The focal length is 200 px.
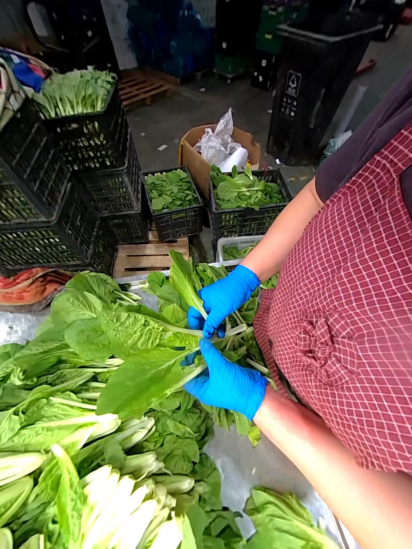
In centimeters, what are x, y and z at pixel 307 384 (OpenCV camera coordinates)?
(11.9, 12.9, 23.7)

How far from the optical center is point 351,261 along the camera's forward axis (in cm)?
18.5

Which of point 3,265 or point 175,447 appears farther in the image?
point 3,265

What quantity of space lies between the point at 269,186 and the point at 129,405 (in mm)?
1356

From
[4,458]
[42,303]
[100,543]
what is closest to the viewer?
[100,543]

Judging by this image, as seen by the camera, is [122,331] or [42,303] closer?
[122,331]

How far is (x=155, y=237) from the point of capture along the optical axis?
1562 mm

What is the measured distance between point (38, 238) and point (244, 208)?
3.251 ft

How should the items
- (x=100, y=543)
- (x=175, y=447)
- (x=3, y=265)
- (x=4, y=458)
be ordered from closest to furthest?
(x=100, y=543) → (x=4, y=458) → (x=175, y=447) → (x=3, y=265)

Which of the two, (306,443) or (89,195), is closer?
(306,443)

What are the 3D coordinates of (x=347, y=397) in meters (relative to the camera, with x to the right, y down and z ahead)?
(0.129, 0.111, 0.184)

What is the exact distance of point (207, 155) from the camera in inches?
57.32

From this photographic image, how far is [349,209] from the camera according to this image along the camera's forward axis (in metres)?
0.20

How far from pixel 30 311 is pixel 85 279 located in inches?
7.92

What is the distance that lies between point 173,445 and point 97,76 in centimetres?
146.1

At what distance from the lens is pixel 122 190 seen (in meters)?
1.13

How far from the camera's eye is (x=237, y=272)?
1.208 ft

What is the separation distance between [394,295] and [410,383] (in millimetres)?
63

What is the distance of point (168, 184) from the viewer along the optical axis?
4.503 feet

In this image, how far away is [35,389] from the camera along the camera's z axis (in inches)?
12.08

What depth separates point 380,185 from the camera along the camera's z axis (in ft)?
0.60

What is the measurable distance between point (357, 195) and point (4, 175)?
3.146 feet

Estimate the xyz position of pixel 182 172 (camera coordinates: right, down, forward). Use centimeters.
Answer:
(-17.0, -73.0, 144.5)
